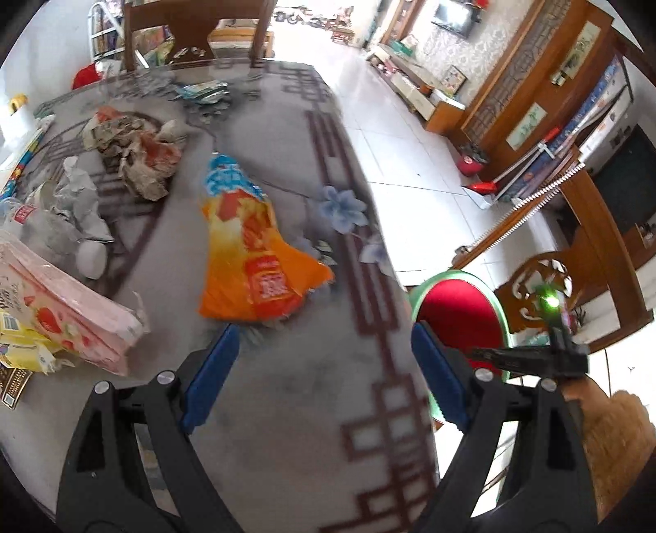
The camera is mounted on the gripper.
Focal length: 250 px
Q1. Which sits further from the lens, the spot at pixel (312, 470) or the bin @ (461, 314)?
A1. bin @ (461, 314)

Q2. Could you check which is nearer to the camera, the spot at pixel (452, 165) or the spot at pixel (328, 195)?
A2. spot at pixel (328, 195)

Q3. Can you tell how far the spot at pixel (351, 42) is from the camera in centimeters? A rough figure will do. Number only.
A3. 332

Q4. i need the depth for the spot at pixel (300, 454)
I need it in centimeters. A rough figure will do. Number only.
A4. 15

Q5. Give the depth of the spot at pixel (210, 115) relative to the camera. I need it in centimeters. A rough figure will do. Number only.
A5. 31

